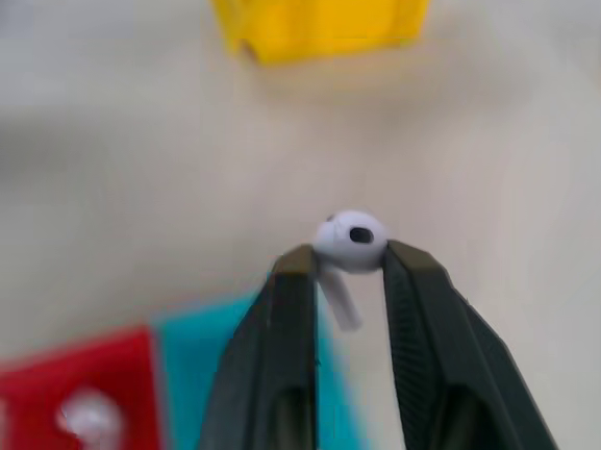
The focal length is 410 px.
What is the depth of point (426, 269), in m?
0.08
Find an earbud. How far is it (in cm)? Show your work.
Location: (89, 415)
Endpoints: (80, 440), (121, 415)
Apparent size = sqrt((121 - 80)**2 + (440 - 415)**2) = 48 px
Actual size ~ 2.0 cm
Distance = focal length * actual size / apparent size = 410 * 2.0 / 48 = 17.1 cm
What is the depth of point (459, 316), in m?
0.07
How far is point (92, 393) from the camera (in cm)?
18.9
